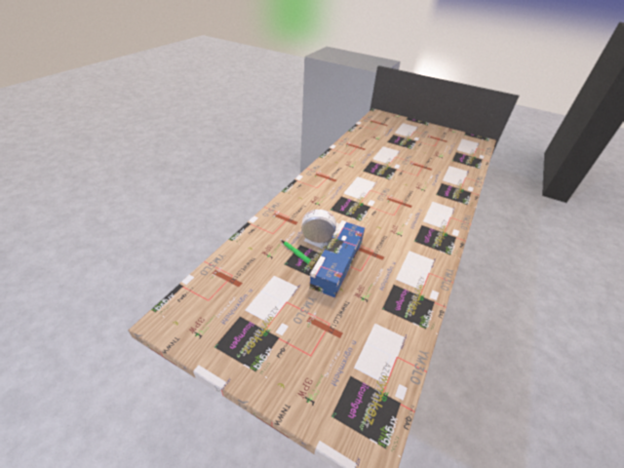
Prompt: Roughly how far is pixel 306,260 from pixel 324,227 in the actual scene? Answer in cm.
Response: about 9.1 cm

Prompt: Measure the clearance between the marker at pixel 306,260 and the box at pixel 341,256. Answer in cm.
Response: about 1.5 cm

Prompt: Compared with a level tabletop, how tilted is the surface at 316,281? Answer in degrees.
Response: about 89 deg

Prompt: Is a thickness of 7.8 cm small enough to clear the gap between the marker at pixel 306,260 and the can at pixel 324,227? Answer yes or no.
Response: no

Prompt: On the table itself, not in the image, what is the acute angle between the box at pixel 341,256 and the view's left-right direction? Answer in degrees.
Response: about 66 deg

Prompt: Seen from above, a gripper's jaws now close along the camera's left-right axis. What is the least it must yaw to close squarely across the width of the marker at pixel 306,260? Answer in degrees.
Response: about 48 deg

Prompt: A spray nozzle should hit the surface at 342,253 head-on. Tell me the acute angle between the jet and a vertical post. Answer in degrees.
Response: about 0 deg

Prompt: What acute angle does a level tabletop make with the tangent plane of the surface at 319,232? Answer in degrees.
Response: about 90 deg

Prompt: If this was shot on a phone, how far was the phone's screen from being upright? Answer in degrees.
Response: about 42 deg

